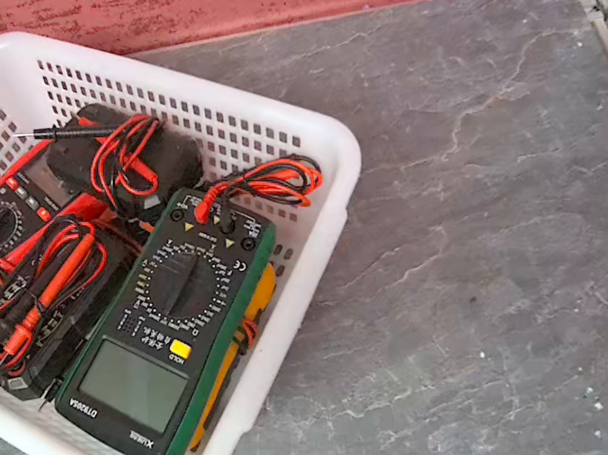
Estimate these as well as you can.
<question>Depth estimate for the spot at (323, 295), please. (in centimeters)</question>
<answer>About 44.4 cm.</answer>
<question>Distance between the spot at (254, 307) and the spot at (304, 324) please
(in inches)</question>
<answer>About 2.1 in.</answer>
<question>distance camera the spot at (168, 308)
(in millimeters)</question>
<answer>About 350 mm.</answer>
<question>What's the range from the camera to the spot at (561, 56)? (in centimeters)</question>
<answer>About 55.1 cm.</answer>
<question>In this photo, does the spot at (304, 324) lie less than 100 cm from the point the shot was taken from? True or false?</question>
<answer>True.</answer>
